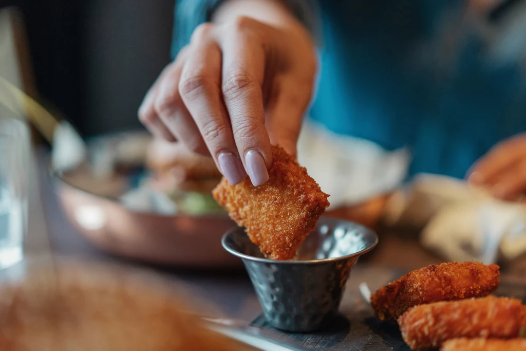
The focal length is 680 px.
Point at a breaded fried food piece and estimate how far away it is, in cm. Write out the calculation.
Location: (435, 287)
Opposite edges: (371, 303), (499, 271)
Span in the image = √((499 − 371)² + (303 − 271)²) = 132 px
True span ≈ 5.4 cm
Depth = focal length × true span ÷ span in the image = 680 × 5.4 ÷ 132 = 27.8 cm
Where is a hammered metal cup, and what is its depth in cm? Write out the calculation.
Location: (304, 275)
Opposite edges: (257, 293), (377, 240)
Span in the image = √((377 − 257)² + (293 − 240)²) = 131 px
True span ≈ 5.6 cm
Depth = focal length × true span ÷ span in the image = 680 × 5.6 ÷ 131 = 29.1 cm
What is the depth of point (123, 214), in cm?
39.2
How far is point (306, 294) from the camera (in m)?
0.281
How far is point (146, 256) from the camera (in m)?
0.406
